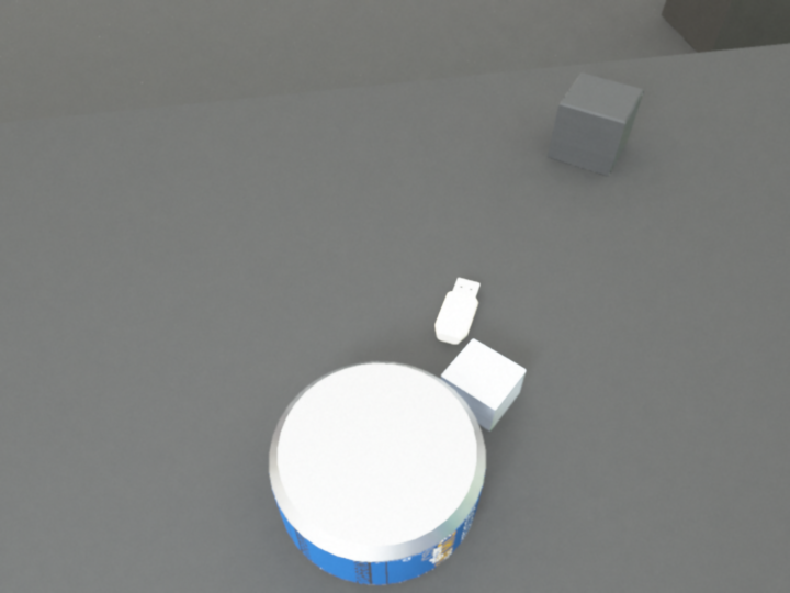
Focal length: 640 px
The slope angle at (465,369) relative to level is 0°.
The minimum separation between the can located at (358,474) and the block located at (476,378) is 0.008 metres.
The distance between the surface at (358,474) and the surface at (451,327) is 0.104 metres.
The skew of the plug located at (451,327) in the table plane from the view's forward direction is 19°.
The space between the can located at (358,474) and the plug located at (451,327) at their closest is 0.039 metres.
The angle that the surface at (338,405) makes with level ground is 0°.
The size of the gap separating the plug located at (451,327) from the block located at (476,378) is 0.011 metres.
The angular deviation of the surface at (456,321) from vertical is 88°.
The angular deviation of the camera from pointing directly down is 41°.
